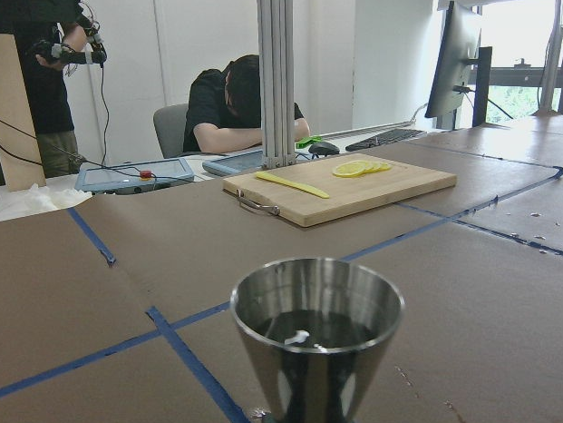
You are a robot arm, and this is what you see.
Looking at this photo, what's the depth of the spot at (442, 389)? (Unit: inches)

11.1 inches.

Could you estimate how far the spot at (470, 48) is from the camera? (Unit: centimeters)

140.4 centimeters from the camera.

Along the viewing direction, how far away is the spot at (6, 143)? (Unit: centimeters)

Depth: 109.0 centimeters.

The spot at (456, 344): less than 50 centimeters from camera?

Yes

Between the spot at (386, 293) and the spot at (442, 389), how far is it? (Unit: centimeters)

13.1 centimeters

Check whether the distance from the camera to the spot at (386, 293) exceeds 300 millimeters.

No

